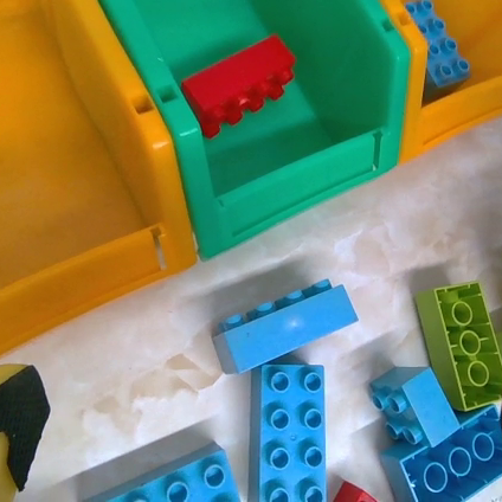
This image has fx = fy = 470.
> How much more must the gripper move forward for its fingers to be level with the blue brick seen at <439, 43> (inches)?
10 in.
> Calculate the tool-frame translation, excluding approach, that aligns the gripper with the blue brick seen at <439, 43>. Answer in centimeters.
Right 11 cm / up 4 cm.
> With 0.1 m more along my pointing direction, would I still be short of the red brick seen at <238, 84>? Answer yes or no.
Yes.
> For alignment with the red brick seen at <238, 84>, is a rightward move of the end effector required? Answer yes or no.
No.
